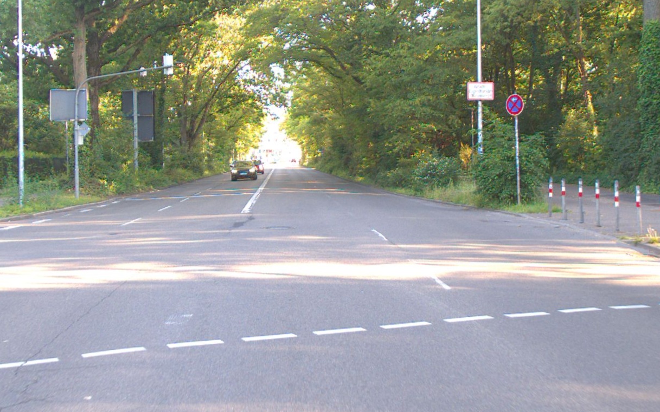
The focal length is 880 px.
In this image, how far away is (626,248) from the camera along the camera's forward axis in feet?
51.4

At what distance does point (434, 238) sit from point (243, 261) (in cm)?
497

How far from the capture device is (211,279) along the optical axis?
11.7 m

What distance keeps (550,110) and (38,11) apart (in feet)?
99.5

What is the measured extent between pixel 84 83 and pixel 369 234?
71.5 feet

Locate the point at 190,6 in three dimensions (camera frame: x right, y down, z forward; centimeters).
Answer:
(-696, -948, 4308)

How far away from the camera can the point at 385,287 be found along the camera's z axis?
10.9 meters

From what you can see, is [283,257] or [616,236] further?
[616,236]

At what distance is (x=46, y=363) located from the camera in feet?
22.9

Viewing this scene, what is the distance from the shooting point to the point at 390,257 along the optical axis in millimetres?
13815

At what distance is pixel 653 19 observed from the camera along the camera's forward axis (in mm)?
31666

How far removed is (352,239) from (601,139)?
24.0 meters

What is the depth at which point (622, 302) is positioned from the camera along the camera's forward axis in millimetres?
10228

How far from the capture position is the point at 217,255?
14404 mm

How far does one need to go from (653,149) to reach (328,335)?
2639cm

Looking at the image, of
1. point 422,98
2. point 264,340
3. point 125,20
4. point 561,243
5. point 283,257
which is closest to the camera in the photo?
point 264,340

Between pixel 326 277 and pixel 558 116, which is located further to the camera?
pixel 558 116

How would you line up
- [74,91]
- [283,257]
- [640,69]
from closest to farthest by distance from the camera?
[283,257] → [640,69] → [74,91]

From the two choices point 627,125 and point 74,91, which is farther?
point 74,91

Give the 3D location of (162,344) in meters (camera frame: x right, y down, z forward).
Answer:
(-1.45, 1.14, 7.61)

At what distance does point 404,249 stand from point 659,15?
2092 centimetres

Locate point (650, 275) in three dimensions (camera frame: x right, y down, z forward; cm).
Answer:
(431, 89, 1200)

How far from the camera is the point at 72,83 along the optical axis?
140ft
